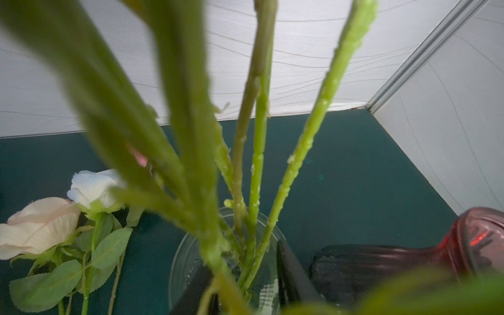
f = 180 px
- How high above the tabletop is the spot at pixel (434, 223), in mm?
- It's 0 mm up.
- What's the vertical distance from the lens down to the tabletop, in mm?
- The camera is at 303 mm.
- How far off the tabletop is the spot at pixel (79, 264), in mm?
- Its height is 19 mm.
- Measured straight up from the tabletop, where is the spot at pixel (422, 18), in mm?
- It's 226 mm up.
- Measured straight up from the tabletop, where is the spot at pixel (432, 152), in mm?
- Its height is 32 mm.
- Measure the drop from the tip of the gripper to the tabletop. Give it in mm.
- I'd estimate 199 mm.
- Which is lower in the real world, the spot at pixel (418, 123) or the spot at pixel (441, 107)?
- The spot at pixel (418, 123) is lower.
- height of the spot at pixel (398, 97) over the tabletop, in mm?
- Its height is 64 mm.
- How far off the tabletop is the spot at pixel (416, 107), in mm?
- It's 77 mm up.
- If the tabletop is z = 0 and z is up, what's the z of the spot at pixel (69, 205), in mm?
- It's 34 mm up.
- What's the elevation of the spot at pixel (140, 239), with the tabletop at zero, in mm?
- Its height is 0 mm.
